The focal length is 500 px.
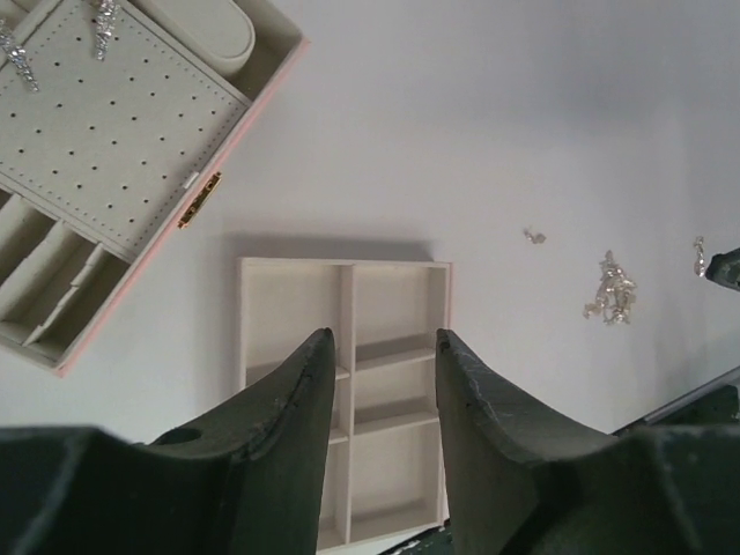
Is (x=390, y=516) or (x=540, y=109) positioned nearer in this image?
(x=390, y=516)

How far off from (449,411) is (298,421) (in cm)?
3.6

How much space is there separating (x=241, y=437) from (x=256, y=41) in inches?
11.08

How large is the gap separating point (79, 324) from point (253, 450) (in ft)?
0.788

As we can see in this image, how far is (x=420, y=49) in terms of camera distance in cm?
41.4

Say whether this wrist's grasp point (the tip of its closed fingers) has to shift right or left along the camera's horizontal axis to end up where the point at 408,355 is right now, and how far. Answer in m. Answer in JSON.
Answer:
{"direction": "right", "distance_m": 0.028}

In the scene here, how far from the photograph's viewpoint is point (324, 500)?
0.389 meters

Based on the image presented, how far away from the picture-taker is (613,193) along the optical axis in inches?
20.25

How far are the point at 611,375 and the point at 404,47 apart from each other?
396 millimetres

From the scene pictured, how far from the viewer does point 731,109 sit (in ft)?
1.941

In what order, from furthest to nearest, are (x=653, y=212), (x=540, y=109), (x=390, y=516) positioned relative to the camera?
(x=653, y=212) > (x=540, y=109) > (x=390, y=516)

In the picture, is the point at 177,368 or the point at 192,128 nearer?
the point at 192,128

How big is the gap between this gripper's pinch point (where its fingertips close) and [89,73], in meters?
0.216

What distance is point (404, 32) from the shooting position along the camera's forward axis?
1.335ft

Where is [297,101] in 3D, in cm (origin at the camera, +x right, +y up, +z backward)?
(-5.4, 13.2, -37.5)

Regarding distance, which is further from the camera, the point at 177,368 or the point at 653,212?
the point at 653,212

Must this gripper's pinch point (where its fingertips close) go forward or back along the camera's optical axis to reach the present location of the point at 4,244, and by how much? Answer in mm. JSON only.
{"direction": "forward", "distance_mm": 98}

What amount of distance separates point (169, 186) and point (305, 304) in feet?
0.473

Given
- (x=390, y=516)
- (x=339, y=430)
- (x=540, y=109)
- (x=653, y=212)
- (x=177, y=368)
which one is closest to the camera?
(x=177, y=368)

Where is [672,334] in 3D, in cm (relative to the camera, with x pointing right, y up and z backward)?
(35.7, -6.8, -56.9)

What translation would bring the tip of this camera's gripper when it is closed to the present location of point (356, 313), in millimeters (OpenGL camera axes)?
(-15, -11, -250)

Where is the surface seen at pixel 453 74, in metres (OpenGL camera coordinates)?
(0.073, 0.176, -0.428)

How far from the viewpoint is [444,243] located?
0.433m

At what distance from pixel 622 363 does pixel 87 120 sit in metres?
0.535

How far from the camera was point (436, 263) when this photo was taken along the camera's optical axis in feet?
1.306

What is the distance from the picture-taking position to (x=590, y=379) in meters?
0.516

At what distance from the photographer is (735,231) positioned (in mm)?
609
